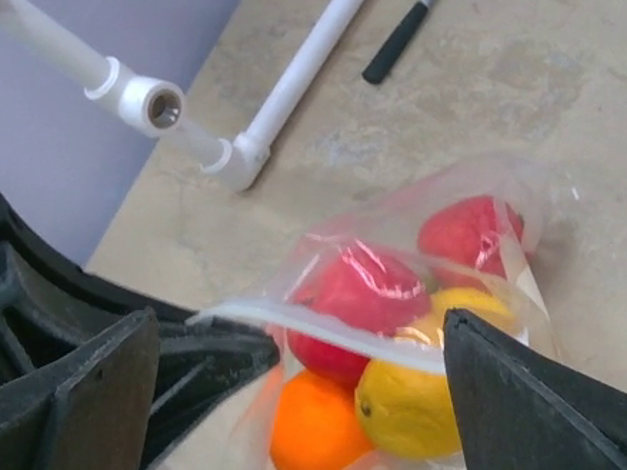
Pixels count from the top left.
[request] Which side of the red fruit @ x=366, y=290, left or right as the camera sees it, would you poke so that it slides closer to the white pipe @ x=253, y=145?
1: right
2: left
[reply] 1: right
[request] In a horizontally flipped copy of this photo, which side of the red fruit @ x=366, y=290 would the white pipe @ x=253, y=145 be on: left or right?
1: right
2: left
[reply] 1: right
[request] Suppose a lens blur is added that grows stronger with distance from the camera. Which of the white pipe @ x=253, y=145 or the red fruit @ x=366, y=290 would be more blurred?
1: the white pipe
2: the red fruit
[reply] 1: the white pipe
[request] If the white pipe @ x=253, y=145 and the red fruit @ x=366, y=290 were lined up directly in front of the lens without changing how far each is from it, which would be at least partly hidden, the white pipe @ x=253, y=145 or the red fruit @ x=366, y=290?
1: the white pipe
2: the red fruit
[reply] 1: the white pipe
